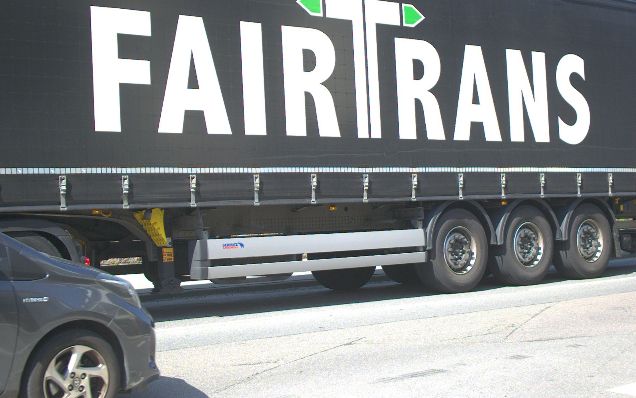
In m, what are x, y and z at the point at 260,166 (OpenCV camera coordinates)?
(-0.58, -0.29, 12.00)

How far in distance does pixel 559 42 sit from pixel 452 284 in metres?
3.78

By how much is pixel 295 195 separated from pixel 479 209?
3032 mm

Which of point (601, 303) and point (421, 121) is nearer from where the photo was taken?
point (601, 303)

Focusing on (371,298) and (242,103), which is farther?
(371,298)

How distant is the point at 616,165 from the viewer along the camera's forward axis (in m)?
15.8

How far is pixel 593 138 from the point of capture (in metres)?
15.5

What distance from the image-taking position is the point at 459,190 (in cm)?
1386

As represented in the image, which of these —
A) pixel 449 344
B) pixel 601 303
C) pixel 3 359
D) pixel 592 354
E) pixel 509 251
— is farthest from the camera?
pixel 509 251

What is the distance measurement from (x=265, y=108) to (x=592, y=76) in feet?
18.5

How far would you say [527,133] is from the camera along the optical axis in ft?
48.2

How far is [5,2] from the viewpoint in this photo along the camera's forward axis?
398 inches

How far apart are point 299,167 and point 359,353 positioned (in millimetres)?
3421

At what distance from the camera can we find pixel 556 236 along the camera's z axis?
15.1m

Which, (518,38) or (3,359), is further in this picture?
(518,38)

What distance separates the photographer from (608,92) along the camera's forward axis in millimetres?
15889

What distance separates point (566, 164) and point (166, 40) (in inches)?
239

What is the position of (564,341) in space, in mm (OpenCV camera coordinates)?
(2180, 1275, 9929)

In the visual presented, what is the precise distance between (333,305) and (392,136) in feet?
6.75

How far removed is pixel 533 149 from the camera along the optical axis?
14.7m

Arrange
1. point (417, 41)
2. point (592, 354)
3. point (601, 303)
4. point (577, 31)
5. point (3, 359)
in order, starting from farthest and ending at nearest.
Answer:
point (577, 31), point (417, 41), point (601, 303), point (592, 354), point (3, 359)

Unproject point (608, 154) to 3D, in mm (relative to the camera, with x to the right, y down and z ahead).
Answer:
(4032, -558, 15674)

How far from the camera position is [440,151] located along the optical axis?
532 inches
